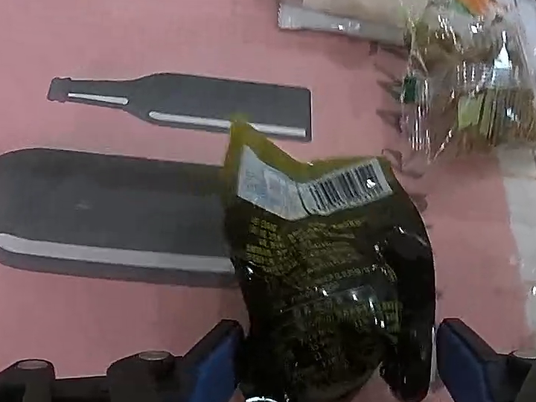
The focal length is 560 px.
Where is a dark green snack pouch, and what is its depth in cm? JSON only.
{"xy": [330, 254], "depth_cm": 14.4}
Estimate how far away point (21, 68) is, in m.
0.182
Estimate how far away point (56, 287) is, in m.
0.156
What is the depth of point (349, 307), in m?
0.136
